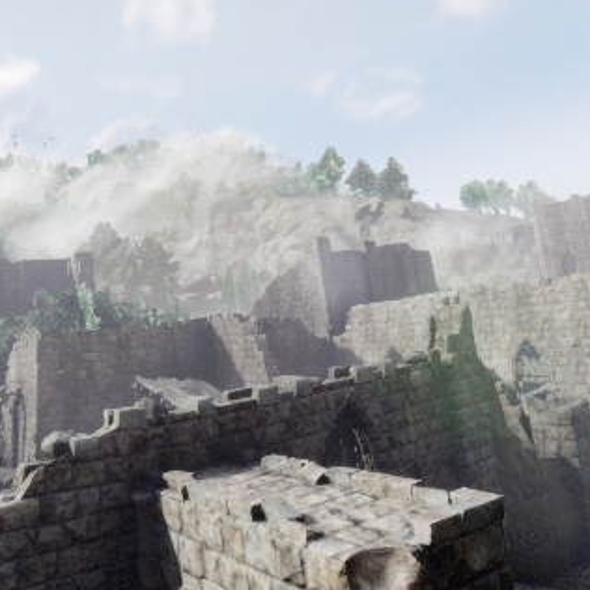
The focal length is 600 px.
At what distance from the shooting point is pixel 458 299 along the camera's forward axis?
111 ft

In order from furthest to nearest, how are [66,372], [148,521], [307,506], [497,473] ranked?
[66,372], [497,473], [148,521], [307,506]

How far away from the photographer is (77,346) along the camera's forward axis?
29719 millimetres

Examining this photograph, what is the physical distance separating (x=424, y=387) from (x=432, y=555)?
377 inches

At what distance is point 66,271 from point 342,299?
31.7m

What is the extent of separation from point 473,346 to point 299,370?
23.1 metres

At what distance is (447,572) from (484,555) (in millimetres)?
628

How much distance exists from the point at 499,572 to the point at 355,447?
735cm

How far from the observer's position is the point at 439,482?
52.4 feet

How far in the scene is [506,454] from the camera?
710 inches

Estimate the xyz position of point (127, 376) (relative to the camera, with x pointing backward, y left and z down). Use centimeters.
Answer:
(-3150, 898, 427)

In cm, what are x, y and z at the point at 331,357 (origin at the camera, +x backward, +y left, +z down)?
(-4109, -220, 407)

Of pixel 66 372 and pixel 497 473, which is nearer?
pixel 497 473

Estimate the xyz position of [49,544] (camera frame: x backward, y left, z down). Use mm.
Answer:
(-9350, 3842, 3834)

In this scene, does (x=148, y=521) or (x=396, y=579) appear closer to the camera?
(x=396, y=579)

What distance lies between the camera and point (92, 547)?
9808mm

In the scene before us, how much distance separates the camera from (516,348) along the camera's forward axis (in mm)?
31872

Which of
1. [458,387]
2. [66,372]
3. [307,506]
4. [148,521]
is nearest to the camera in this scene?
[307,506]

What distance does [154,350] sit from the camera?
32710mm

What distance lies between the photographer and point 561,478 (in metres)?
19.8

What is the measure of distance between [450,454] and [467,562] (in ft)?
31.9

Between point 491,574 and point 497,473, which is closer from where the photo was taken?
point 491,574

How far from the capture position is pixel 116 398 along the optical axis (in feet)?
101
